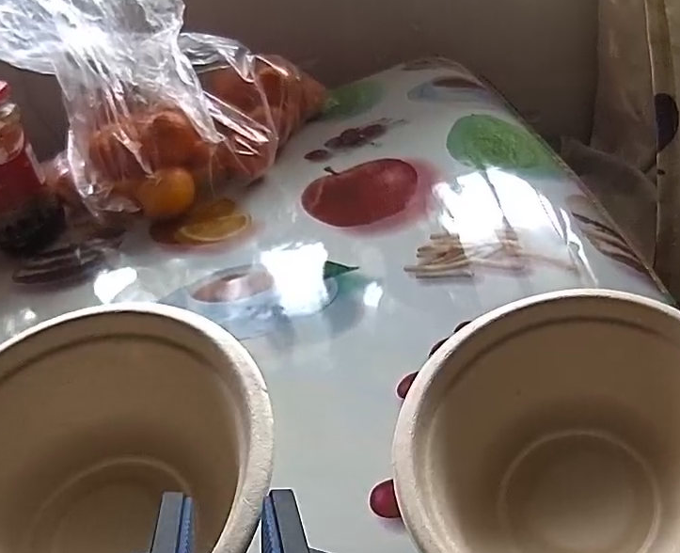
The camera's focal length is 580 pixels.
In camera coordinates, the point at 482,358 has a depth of 210 millimeters.
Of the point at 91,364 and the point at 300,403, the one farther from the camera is the point at 300,403.
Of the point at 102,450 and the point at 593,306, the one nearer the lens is the point at 102,450.
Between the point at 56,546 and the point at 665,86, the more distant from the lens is the point at 665,86.
